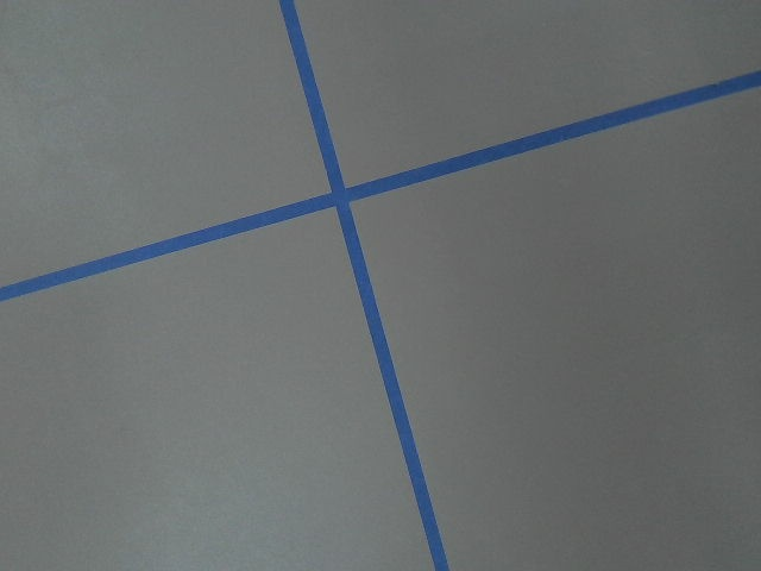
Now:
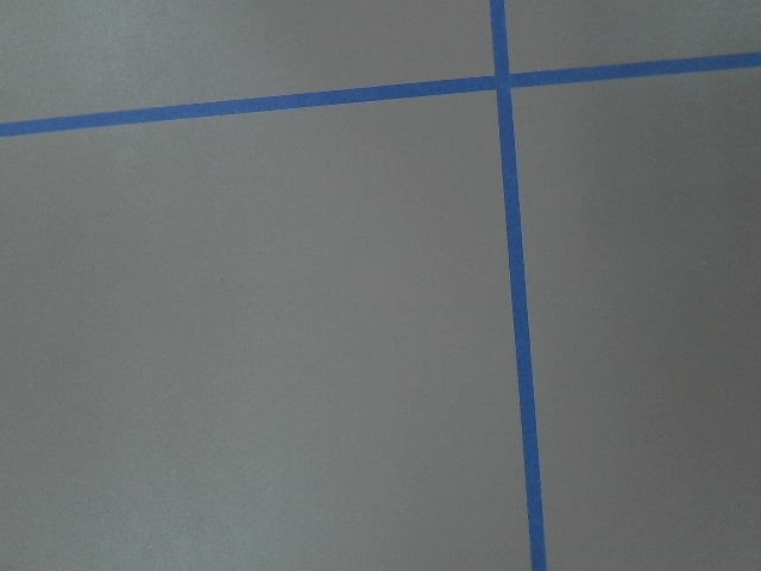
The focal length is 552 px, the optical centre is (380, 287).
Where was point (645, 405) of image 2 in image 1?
[527, 473]
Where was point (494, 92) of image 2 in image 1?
[334, 208]
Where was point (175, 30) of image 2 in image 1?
[23, 202]
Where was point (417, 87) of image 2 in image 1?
[261, 217]
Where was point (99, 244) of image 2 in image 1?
[1, 416]
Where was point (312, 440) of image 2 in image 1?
[234, 558]
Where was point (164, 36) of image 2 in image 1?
[14, 210]
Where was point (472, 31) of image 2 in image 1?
[302, 154]
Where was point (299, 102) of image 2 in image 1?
[154, 251]
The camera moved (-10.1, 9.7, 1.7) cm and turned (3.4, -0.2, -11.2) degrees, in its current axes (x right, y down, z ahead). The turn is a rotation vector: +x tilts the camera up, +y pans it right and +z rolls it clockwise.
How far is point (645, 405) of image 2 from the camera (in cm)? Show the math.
In image 1: (527, 473)
Lens distortion: small
Without the rotation = (527, 473) rotated by (-3.4, 0.2, 11.2) degrees = (489, 536)
Parallax in x = 489 - 645 = -156 px
Pixels from centre = 489 - 380 = 109 px
Depth = (focal length * move right - pixels from centre * move ahead) / parallax = (552 * (-10.1) - 109 * 1.7) / (-156) = (-5575.2 - 185.3) / (-156) = -5760.5 / (-156) = 36.9 cm
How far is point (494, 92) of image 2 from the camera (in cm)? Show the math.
In image 1: (334, 208)
Lens distortion: small
Without the rotation = (334, 208) rotated by (-3.4, 0.2, 11.2) degrees = (349, 234)
Parallax in x = 349 - 494 = -145 px
Pixels from centre = 349 - 380 = -31 px
Depth = (focal length * move right - pixels from centre * move ahead) / parallax = (552 * (-10.1) - (-31) * 1.7) / (-145) = (-5575.2 - (-52.7)) / (-145) = -5522.5 / (-145) = 38.1 cm
